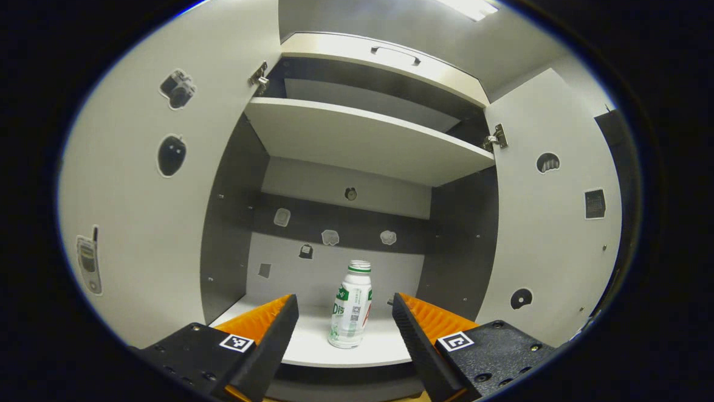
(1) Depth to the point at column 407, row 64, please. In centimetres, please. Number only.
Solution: 30.6
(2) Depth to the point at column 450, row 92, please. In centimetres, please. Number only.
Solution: 33.4
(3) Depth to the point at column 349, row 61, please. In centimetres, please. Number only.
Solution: 29.6
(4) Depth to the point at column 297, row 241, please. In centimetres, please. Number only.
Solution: 47.3
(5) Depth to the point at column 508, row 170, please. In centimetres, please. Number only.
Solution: 27.7
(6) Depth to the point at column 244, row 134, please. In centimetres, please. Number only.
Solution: 29.2
